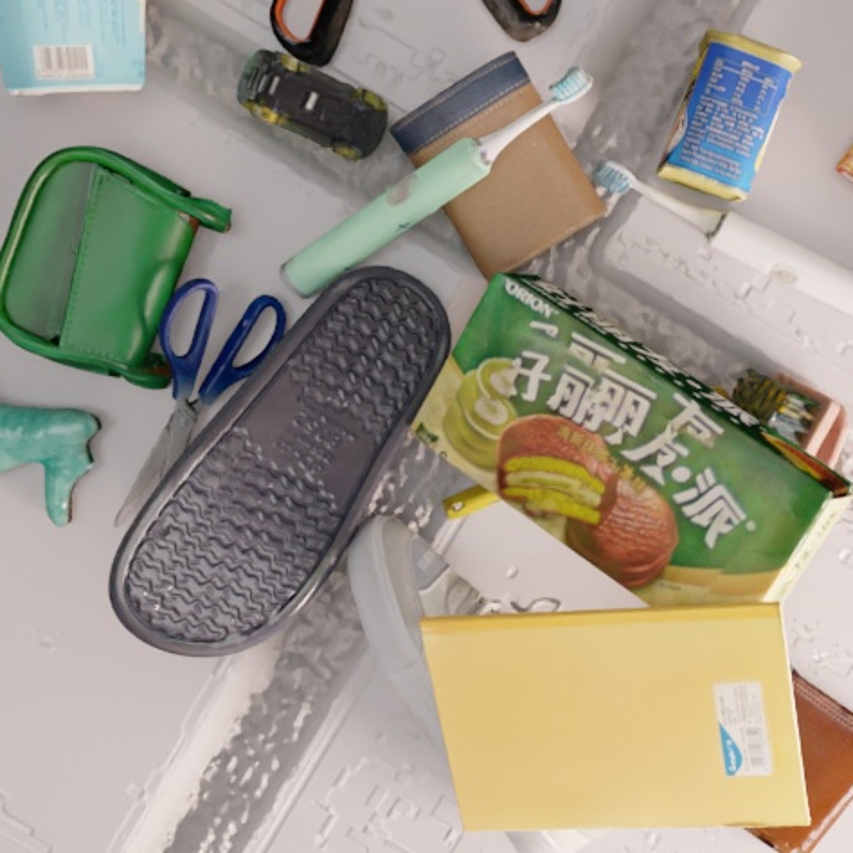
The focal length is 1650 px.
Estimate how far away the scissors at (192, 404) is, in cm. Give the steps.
Opposite edges: (286, 311), (114, 520)
True size across the line of sight ≈ 16.5 cm
Size in the image = √((286 - 114)² + (520 - 311)²) = 271 px
Distance from the camera = focal length × true size / size in the image = 1650 × 16.5 / 271 = 100.5 cm
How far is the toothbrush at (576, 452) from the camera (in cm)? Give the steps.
Opposite edges: (422, 430), (755, 475)
True size across the line of sight ≈ 20.8 cm
Size in the image = √((755 - 422)² + (475 - 430)²) = 336 px
Distance from the camera = focal length × true size / size in the image = 1650 × 20.8 / 336 = 102.1 cm
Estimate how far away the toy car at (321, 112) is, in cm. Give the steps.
Opposite edges: (242, 70), (385, 136)
True size across the line of sight ≈ 9.5 cm
Size in the image = √((385 - 242)² + (136 - 70)²) = 157 px
Distance from the camera = focal length × true size / size in the image = 1650 × 9.5 / 157 = 99.8 cm
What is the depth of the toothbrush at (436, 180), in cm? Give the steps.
Opposite edges: (288, 285), (591, 78)
True size across the line of sight ≈ 21.6 cm
Size in the image = √((591 - 288)² + (285 - 78)²) = 367 px
Distance from the camera = focal length × true size / size in the image = 1650 × 21.6 / 367 = 97.1 cm
